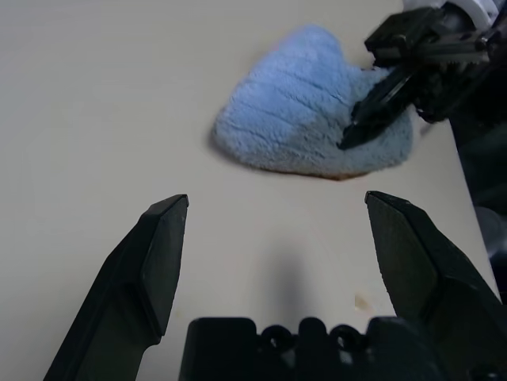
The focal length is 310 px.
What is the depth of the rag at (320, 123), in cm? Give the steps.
True size ≈ 8.9 cm
Opposite edges: (288, 172), (358, 67)
Size in the image = √((358 - 288)² + (172 - 67)²) = 126 px
Distance = focal length · true size / size in the image = 310 · 8.9 / 126 = 21.9 cm
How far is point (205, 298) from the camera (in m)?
0.152
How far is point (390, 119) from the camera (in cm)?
22.5
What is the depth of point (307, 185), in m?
0.219
